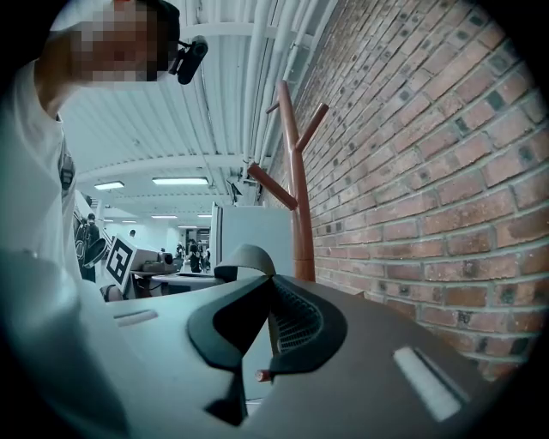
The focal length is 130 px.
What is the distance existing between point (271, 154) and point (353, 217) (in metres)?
1.894

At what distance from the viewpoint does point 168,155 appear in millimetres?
1944

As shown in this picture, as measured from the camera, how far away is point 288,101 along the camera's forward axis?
261mm

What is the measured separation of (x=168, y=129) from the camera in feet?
4.633

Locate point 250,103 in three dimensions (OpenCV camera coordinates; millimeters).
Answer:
(-223, -1047, 959)

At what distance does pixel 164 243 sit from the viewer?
3910mm

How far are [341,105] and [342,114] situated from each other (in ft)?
0.164

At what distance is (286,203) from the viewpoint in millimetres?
190

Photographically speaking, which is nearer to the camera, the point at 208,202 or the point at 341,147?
the point at 341,147

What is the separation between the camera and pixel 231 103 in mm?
1265

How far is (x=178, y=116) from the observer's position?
4.151ft

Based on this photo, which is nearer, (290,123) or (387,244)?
(290,123)

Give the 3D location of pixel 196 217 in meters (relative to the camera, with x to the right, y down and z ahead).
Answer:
(-2.516, 0.033, 3.792)

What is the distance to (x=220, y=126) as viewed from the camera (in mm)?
1601

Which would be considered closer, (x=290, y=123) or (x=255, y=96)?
(x=290, y=123)

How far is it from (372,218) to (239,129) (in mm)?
2039

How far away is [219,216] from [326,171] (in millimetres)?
649
